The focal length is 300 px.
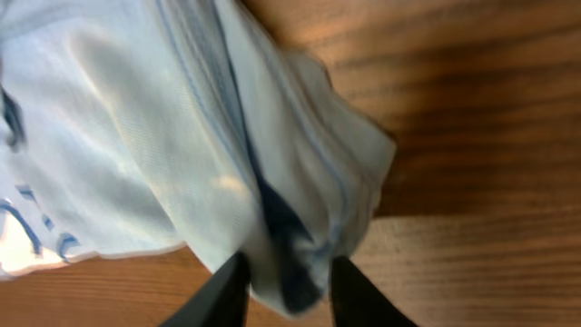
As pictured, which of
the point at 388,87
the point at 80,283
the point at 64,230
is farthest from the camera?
the point at 80,283

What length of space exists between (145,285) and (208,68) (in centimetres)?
13.5

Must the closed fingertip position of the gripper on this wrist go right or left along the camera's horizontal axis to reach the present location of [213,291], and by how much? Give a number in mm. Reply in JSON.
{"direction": "left", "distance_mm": 17}

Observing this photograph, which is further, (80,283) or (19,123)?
(80,283)

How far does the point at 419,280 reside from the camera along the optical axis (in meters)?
0.109

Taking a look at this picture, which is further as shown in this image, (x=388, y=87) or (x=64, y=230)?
(x=64, y=230)

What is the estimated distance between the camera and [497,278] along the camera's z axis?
99 millimetres

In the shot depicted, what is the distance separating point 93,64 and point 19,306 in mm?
237

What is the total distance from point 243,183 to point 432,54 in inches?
2.74

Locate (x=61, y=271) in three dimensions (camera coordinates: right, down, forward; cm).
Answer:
(-14.8, 7.1, 19.0)

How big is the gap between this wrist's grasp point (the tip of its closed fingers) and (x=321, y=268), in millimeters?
15

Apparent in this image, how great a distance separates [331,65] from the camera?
3.63 inches

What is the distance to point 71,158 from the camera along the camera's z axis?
12.9 centimetres

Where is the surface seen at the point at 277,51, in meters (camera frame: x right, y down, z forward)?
(-0.003, -0.035, 0.092)

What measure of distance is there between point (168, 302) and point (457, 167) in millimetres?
160

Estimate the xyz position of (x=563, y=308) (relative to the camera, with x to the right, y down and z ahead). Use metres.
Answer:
(0.090, 0.048, 0.096)

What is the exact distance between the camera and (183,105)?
10.2 centimetres

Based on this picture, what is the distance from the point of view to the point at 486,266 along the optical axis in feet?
0.325

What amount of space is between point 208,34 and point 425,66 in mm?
66

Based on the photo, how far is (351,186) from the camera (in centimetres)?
9.6

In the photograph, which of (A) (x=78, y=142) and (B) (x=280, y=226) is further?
(A) (x=78, y=142)

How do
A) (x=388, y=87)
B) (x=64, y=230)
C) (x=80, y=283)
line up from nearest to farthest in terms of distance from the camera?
(x=388, y=87) → (x=64, y=230) → (x=80, y=283)

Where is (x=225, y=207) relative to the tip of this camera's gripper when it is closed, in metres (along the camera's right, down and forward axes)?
(-0.022, -0.019, 0.011)

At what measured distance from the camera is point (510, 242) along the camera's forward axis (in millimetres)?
94

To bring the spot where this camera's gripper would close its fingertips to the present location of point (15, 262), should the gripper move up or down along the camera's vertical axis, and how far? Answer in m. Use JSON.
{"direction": "down", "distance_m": 0.030}

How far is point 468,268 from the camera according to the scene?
0.332 ft
